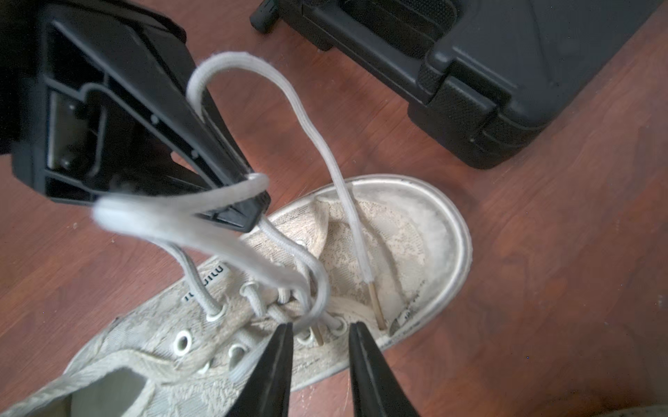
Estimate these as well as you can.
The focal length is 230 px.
- Aligning with the shoe at (170,361). Lateral correction? Vertical correction in centimeters? Leave out the unit. Use signs: + is right and down.
= [-6.3, +0.8]
- For alignment with the black plastic case at (488,65), would you move the gripper left or right?
= right
